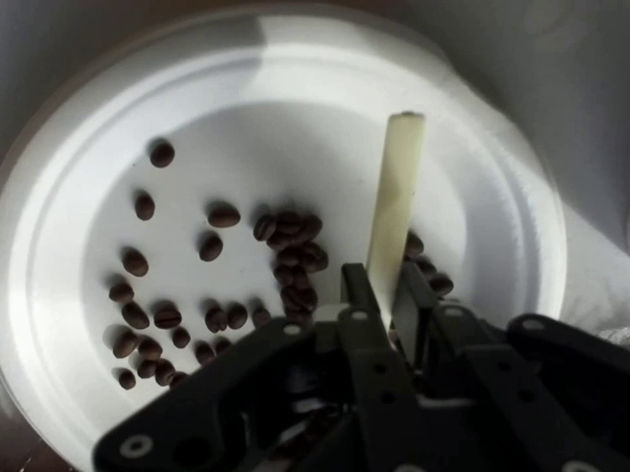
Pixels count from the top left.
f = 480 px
In this picture, how far from the camera is the spot at <77, 199>?
The camera depth at the spot at <77, 199> is 17.0 centimeters.
How far away from the viewer does the spot at <573, 151> sit?
From the lens, the spot at <573, 151> is about 20.0 centimeters away.
The spot at <485, 246>: less than 40 centimeters from camera?
yes
Estimate depth: the spot at <155, 248>.
The camera is separated from the spot at <155, 248> by 18.7 centimeters.
Please report the distance between the lens and the spot at <497, 124>.
The range from the camera to the spot at <497, 124> is 17.3 centimeters.
